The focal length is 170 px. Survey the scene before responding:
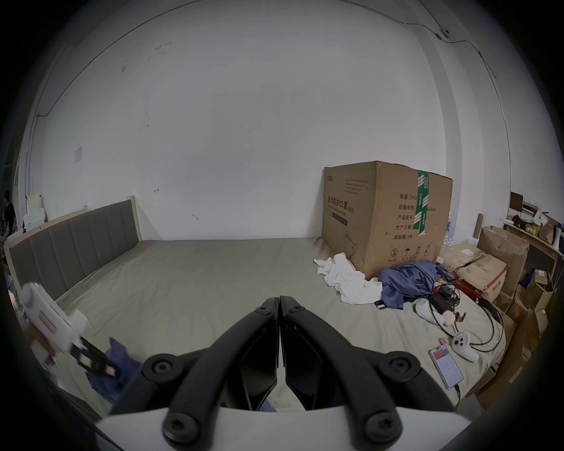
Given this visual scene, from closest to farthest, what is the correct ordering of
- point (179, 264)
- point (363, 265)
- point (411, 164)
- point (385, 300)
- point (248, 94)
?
point (385, 300), point (363, 265), point (179, 264), point (248, 94), point (411, 164)

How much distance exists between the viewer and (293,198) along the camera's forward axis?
113.7cm

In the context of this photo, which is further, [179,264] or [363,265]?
[179,264]

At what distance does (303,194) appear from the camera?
113.3cm

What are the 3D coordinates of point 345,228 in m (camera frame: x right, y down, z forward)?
(0.315, 0.014, 0.796)

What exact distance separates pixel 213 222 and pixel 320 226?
781 millimetres

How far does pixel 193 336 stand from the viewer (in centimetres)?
37.2

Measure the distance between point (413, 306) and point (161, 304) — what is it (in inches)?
36.74

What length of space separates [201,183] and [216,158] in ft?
0.665

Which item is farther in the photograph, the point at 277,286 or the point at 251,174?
the point at 251,174

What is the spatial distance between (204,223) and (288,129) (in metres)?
0.888

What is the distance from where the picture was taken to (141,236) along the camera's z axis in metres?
1.112

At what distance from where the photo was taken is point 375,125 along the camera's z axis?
39.58 inches

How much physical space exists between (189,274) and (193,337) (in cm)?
38.2

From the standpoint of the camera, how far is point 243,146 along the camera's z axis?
3.331ft

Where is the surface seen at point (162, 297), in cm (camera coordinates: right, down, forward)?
(-47.2, 28.1, 51.0)

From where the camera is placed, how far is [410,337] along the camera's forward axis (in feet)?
1.066

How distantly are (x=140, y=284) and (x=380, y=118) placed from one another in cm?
186.0

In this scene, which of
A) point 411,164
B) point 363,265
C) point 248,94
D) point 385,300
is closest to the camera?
point 385,300

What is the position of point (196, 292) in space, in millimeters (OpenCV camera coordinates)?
(-336, 263, 573)

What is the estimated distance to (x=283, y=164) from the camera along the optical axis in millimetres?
1068

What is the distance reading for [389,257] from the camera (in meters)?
0.603

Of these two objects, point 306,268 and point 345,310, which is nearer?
point 345,310
